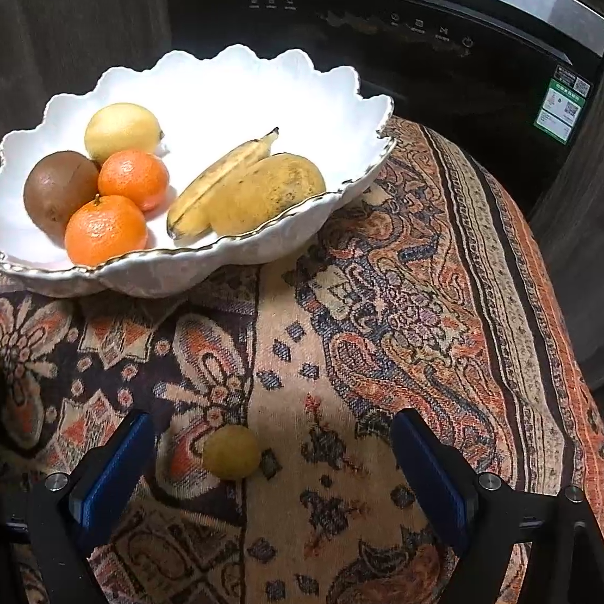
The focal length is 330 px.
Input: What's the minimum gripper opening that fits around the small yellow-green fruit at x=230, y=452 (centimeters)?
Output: about 2.3 cm
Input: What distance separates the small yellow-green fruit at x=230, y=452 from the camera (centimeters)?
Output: about 11.9 cm
